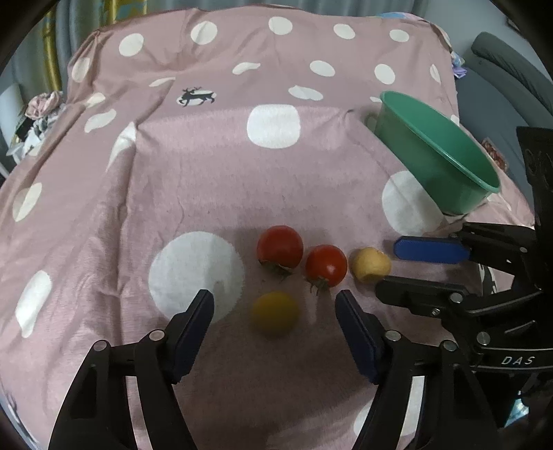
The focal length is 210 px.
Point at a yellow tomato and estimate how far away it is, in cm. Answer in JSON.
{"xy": [275, 312], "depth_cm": 11.0}
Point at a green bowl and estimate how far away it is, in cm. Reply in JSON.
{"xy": [449, 166], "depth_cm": 14.4}
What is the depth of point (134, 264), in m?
0.127
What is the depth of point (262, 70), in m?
0.367
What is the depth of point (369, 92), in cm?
40.3
